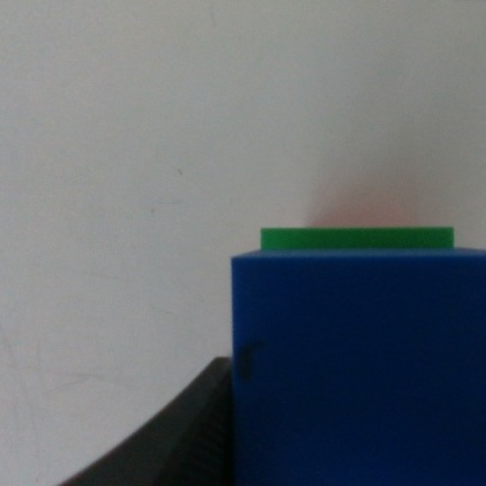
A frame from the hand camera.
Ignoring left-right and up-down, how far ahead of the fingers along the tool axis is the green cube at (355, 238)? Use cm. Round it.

The green cube at (355, 238) is 14 cm ahead.

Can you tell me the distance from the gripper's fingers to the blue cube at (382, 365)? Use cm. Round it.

It measures 2 cm.

